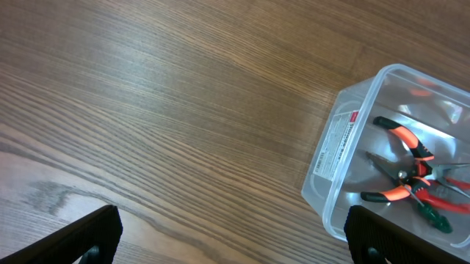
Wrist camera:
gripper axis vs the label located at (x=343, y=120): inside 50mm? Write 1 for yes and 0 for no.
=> 0
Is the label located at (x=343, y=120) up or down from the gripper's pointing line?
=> down
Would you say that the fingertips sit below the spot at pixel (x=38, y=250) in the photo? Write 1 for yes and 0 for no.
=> 0
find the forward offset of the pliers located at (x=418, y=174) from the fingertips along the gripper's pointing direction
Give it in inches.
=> 7.6in
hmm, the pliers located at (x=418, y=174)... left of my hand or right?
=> right
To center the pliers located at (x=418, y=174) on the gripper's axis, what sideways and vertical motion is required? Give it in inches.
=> 9.8in right / 4.7in down
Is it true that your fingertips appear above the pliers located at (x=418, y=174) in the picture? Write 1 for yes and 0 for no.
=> 0
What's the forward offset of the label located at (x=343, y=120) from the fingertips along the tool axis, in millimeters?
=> 177mm
